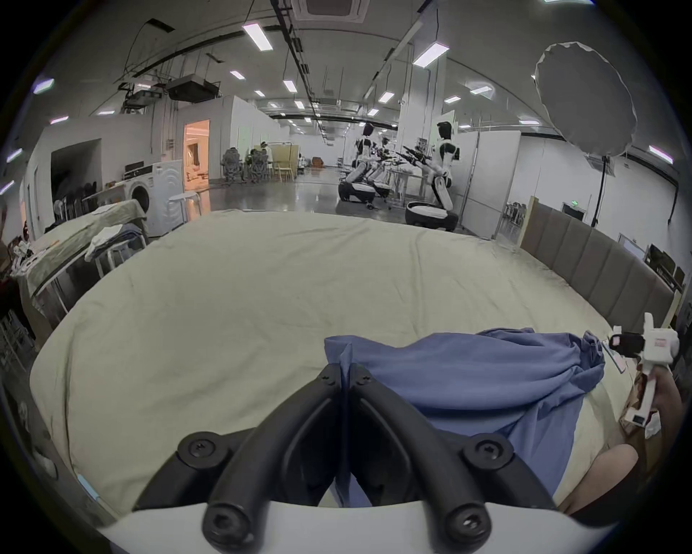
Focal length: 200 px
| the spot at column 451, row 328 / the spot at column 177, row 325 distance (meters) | 0.510 |
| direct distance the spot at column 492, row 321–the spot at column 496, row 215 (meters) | 2.882 |
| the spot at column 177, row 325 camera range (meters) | 0.278 |
